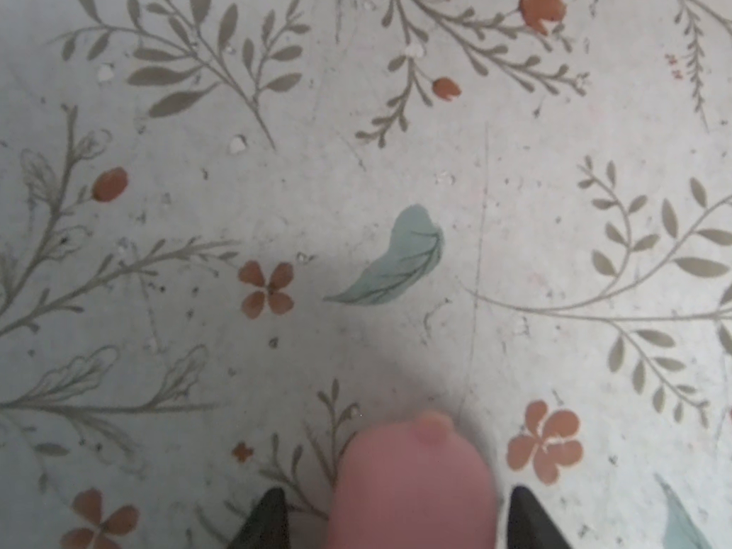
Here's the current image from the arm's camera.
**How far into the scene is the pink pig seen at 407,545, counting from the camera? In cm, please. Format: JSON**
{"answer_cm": 8.0}

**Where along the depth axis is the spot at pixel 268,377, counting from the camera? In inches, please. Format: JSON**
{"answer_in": 4.1}

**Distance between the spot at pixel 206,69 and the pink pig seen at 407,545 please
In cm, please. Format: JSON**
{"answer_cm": 9.7}

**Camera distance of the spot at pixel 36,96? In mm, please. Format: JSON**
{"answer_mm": 104}

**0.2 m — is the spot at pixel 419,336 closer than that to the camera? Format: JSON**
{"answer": true}

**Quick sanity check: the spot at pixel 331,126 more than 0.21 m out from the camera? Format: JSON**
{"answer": false}

